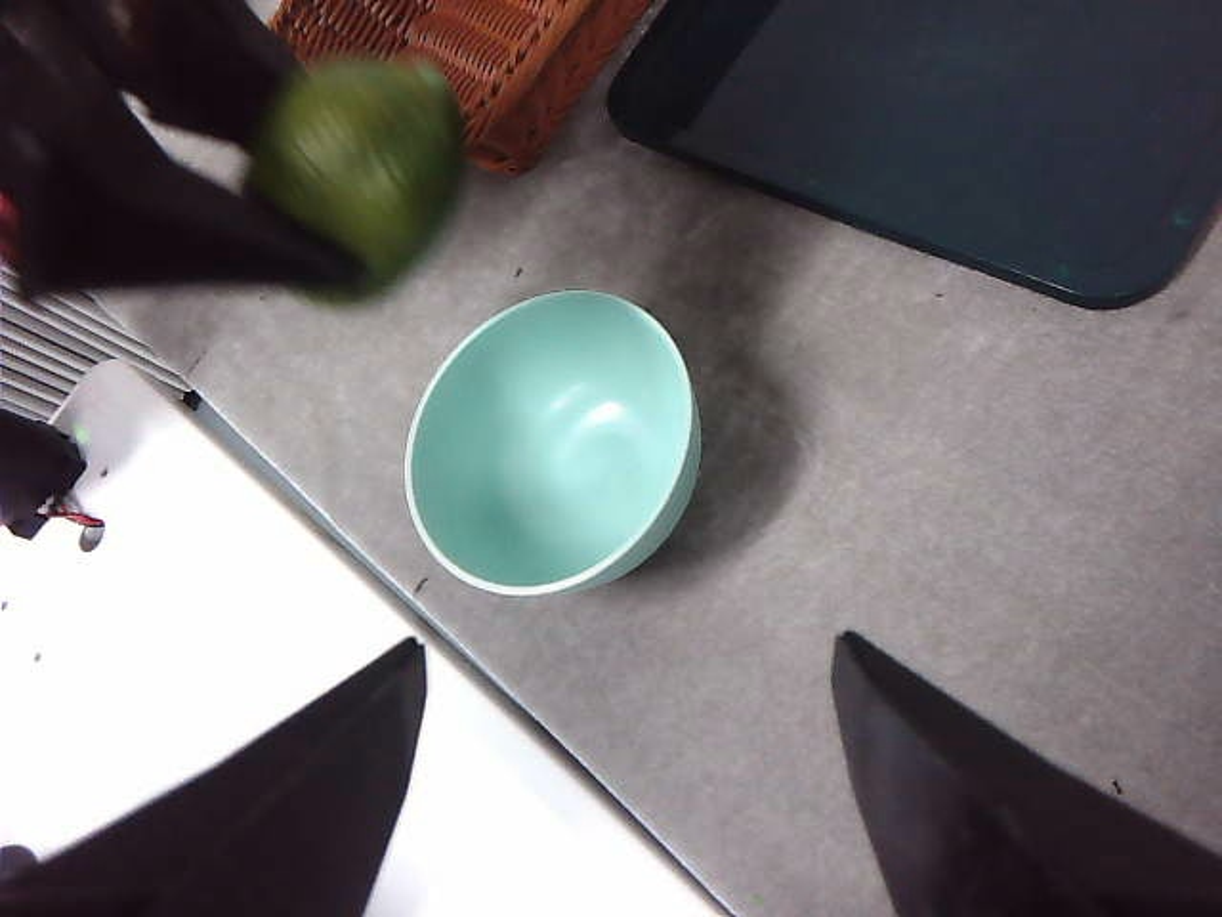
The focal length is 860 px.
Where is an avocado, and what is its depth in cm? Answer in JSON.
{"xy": [359, 157], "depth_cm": 19.2}
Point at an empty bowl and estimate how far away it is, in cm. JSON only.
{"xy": [556, 440], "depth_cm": 37.7}
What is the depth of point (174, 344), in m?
0.518
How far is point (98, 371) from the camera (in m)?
0.535
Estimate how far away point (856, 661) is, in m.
0.110
